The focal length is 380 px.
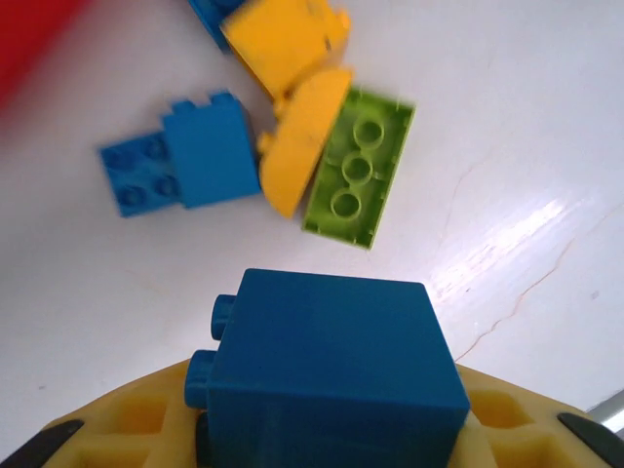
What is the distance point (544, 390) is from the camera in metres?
0.201

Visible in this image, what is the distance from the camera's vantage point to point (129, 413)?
0.220 ft

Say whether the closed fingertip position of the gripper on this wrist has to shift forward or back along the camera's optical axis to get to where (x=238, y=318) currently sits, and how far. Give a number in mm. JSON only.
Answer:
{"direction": "back", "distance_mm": 26}

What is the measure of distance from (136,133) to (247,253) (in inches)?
3.02

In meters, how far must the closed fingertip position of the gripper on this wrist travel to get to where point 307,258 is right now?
0.097

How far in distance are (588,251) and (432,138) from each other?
0.324 ft

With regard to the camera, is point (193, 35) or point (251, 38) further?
point (193, 35)

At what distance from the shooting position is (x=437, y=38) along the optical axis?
0.177m

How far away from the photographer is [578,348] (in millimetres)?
198

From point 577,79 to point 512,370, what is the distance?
0.148 meters

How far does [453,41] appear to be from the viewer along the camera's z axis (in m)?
0.177

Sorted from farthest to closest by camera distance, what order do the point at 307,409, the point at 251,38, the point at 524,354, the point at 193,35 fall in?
the point at 524,354
the point at 193,35
the point at 251,38
the point at 307,409

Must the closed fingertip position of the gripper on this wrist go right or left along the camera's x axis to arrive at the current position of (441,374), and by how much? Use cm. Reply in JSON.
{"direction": "right", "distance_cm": 1.9}

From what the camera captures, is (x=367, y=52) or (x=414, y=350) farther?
(x=367, y=52)

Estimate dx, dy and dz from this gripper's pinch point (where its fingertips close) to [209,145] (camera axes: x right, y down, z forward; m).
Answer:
(-0.042, -0.069, 0.056)

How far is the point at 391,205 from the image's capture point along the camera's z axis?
0.611 ft

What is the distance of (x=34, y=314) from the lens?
18.9 cm

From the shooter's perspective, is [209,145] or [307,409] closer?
[307,409]

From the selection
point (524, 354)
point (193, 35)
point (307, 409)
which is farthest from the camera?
point (524, 354)

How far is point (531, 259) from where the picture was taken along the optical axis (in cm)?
19.1

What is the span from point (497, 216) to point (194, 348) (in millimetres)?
165

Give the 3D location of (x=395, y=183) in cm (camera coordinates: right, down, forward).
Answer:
(4.0, -2.4, 18.5)

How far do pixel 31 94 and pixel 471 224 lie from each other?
0.217 m

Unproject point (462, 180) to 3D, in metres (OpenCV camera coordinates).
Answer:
(0.073, -0.026, 0.185)

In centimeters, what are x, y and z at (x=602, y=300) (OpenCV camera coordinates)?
(14.9, 3.5, 19.5)

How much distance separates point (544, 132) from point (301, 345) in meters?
0.179

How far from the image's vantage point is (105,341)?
191 millimetres
